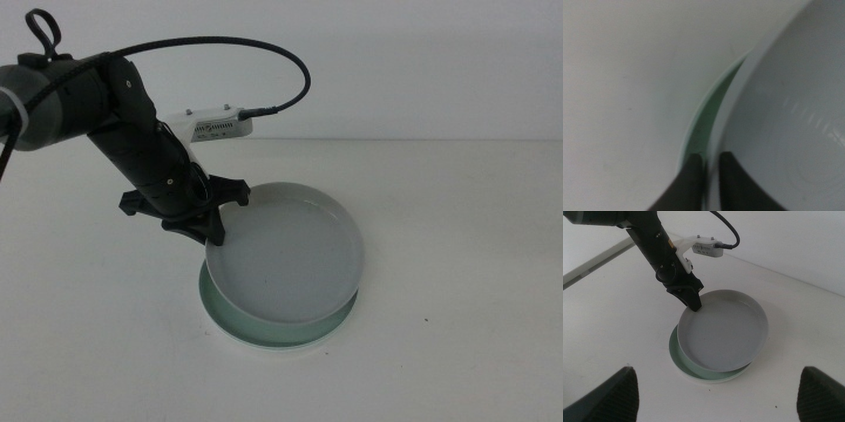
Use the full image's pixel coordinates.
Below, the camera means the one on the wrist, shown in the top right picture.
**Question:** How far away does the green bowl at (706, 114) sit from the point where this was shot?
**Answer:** 16.7 centimeters

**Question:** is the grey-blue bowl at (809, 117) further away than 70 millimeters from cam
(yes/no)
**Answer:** Yes

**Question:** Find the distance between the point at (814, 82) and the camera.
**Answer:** 15.8 centimeters

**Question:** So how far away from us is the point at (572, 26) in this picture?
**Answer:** 14.2 centimeters

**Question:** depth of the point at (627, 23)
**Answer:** 15.0 centimeters

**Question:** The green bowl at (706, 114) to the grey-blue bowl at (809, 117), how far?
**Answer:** 6.3 centimeters

